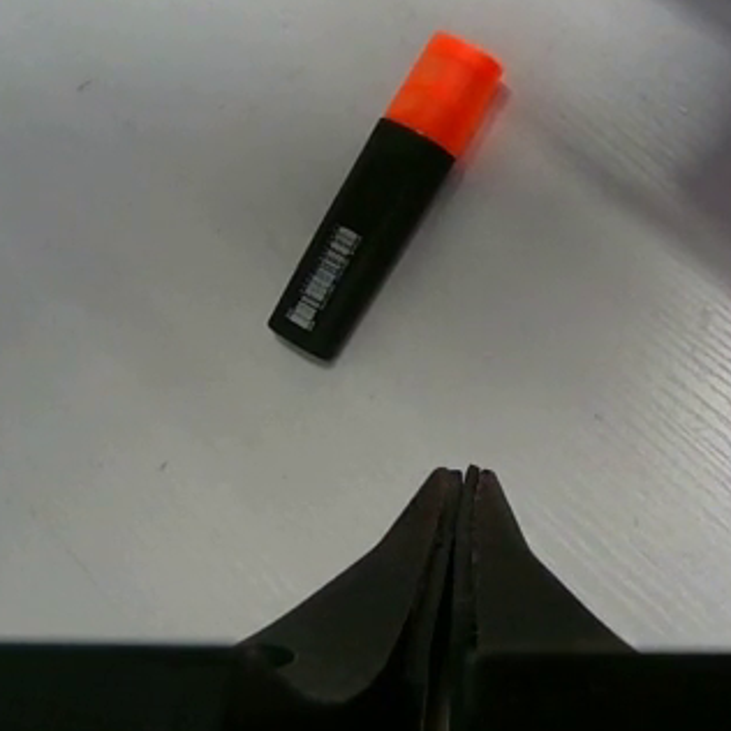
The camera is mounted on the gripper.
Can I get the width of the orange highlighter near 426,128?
1.0 inches
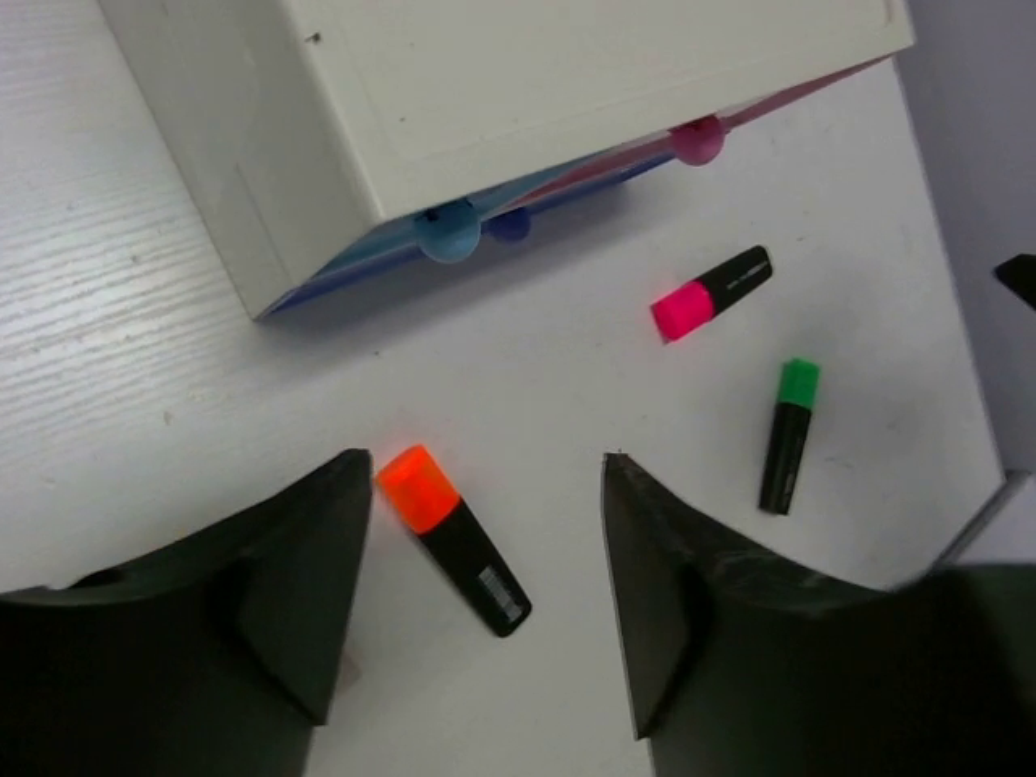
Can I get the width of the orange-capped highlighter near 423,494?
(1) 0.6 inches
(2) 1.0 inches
2
